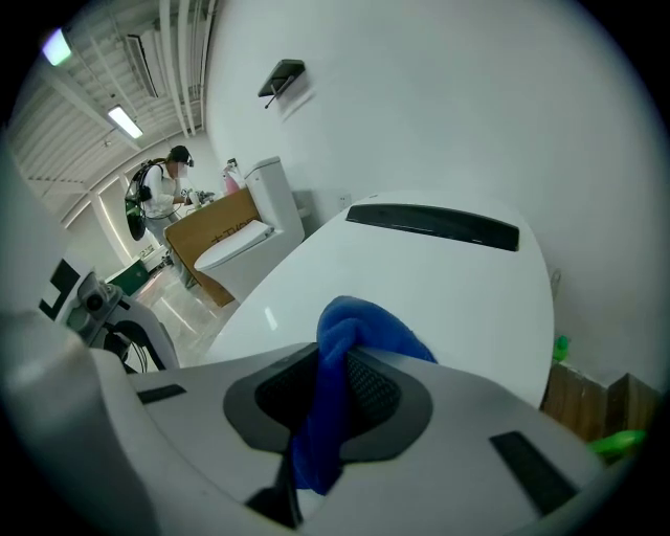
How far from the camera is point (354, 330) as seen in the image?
102 millimetres

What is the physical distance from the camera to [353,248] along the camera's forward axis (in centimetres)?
25.6

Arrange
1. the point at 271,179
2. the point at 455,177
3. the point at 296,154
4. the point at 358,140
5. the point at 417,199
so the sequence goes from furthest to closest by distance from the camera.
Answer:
the point at 296,154
the point at 271,179
the point at 358,140
the point at 455,177
the point at 417,199

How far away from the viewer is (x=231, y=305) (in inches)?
40.62

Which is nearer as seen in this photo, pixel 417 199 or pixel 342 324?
pixel 342 324

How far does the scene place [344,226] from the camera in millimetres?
316

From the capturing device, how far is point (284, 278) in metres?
0.260

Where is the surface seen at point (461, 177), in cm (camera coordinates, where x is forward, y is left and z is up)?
(30.0, -31.1, 22.5)

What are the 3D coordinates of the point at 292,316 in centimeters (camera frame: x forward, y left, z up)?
(19.8, 5.5, -6.3)

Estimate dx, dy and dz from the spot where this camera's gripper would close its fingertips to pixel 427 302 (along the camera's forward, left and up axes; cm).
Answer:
(4.5, -10.4, 1.8)

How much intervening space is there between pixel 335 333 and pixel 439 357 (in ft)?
0.316

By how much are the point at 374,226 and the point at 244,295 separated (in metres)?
0.814

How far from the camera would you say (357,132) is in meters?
0.433

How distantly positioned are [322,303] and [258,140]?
1.396m

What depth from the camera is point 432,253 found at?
19.1 centimetres

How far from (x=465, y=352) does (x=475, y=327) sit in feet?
0.090

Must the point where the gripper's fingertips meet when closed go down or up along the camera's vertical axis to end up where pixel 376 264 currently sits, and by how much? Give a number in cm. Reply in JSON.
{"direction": "up", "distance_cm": 5.8}

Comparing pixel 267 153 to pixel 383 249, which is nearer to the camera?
pixel 383 249

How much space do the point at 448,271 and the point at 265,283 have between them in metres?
0.280

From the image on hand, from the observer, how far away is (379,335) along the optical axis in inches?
4.08

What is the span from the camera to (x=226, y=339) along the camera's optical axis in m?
0.200

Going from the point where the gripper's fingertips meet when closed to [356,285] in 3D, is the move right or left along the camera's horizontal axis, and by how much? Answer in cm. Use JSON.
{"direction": "right", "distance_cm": 3.4}

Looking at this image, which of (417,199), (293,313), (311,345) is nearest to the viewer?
(311,345)

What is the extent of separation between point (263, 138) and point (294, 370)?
135.9 centimetres

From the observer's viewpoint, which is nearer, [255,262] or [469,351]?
[469,351]

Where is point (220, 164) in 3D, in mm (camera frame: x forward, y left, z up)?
(2713, 2556, 2306)

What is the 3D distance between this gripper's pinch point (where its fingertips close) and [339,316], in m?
0.022
